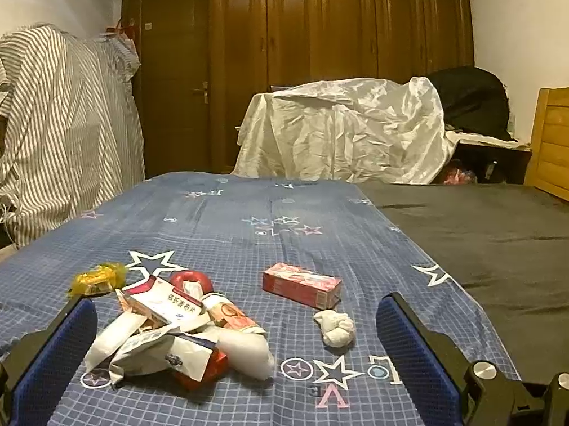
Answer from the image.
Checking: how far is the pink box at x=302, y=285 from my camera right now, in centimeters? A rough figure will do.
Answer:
Roughly 53 cm from the viewpoint.
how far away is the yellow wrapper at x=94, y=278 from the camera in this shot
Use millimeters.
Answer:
That's 529 mm.
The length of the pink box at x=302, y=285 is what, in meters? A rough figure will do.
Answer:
Around 0.14 m long.
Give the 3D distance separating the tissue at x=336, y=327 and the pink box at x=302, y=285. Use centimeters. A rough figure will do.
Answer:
Best guess: 11 cm.
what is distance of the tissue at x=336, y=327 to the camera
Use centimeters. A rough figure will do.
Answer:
The camera is 44 cm from the tissue at x=336, y=327.
